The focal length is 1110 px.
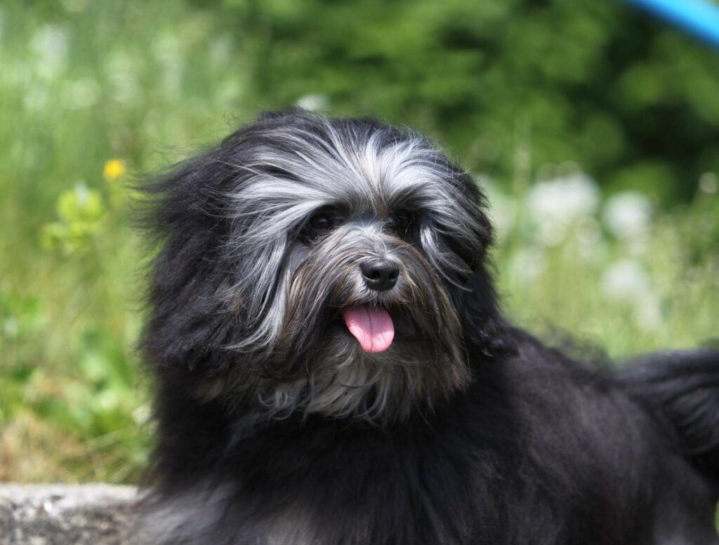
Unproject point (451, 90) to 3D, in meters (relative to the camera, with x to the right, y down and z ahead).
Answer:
(0.66, -1.30, 7.93)

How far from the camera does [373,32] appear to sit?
7.92 m

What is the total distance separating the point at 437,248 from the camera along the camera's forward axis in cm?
287

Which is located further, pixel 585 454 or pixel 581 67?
pixel 581 67

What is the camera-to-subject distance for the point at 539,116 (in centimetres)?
823

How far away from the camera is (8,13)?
6.80m

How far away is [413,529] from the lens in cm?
291

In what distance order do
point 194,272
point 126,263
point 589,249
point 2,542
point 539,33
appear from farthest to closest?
point 539,33
point 589,249
point 126,263
point 2,542
point 194,272

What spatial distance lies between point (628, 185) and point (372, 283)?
6.16 metres

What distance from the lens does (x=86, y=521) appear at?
11.9 feet

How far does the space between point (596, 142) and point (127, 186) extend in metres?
5.67

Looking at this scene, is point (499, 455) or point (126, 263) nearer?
point (499, 455)

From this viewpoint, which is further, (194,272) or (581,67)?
(581,67)

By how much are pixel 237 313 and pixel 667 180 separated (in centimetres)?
641

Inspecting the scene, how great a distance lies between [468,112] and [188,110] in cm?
238

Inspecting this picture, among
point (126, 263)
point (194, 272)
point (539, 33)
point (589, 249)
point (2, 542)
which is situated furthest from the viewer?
point (539, 33)

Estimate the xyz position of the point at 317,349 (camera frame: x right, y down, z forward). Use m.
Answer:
(-0.11, 0.19, 2.78)

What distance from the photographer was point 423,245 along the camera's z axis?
2.86 metres

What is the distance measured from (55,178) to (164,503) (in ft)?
9.59

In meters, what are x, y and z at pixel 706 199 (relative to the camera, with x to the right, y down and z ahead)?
(1.88, -0.40, 6.04)

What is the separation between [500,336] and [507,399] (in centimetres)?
21

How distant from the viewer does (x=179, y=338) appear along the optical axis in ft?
9.39

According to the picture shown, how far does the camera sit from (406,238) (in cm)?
288
